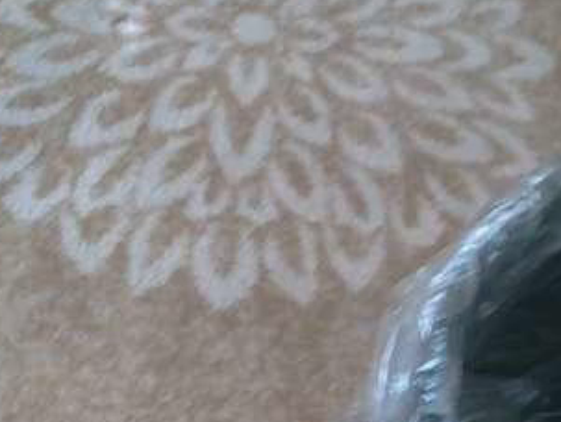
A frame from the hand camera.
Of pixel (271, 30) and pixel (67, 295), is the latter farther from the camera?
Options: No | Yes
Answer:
No
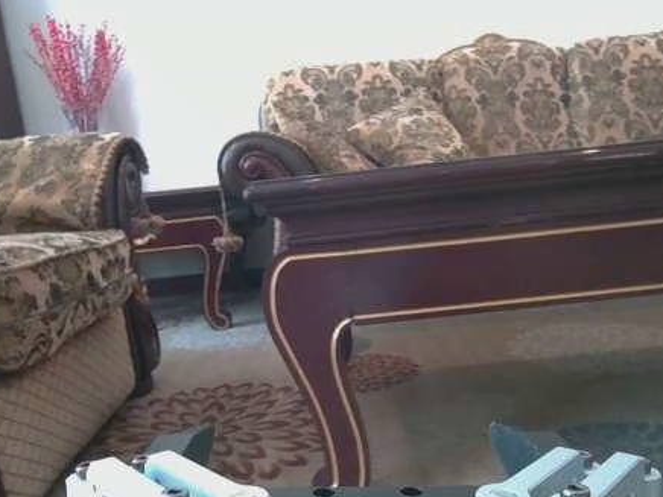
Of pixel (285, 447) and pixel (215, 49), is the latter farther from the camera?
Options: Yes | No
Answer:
Yes
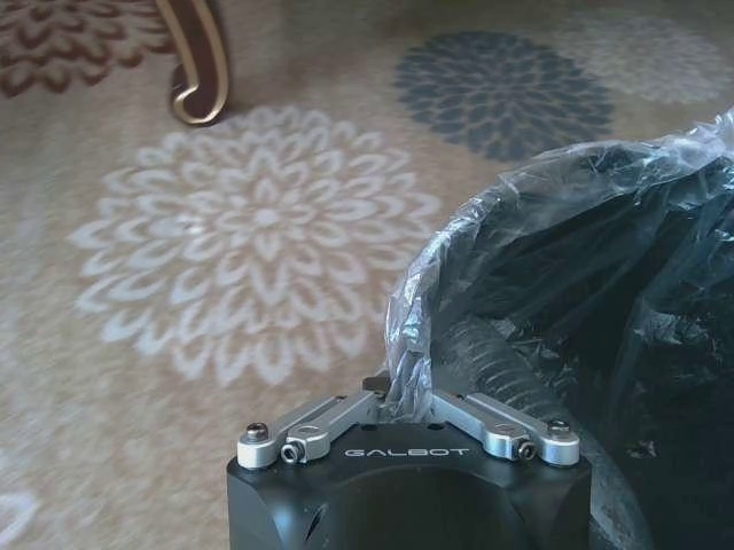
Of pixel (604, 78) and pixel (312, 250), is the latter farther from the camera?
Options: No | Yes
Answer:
No
